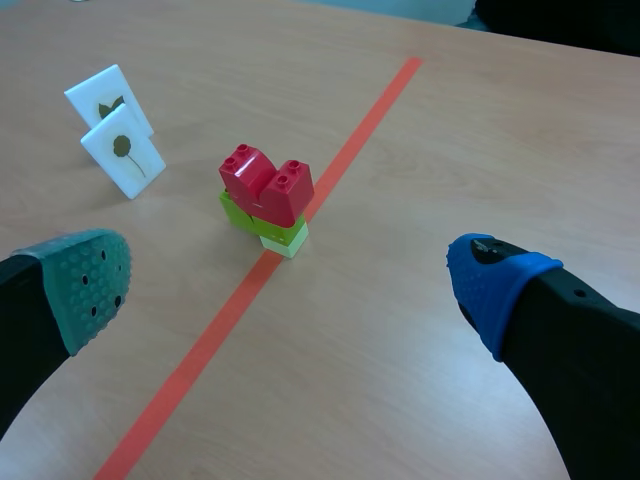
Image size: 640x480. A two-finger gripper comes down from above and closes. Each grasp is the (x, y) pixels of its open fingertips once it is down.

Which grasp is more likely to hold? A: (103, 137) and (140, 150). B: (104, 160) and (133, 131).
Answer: A

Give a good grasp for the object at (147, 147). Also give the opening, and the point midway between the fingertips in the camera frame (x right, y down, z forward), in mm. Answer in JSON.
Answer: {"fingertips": [[90, 175], [145, 119]], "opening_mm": 86, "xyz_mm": [-208, -93, 390]}

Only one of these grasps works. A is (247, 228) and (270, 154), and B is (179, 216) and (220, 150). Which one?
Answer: A

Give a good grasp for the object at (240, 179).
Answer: [[218, 184], [320, 198]]

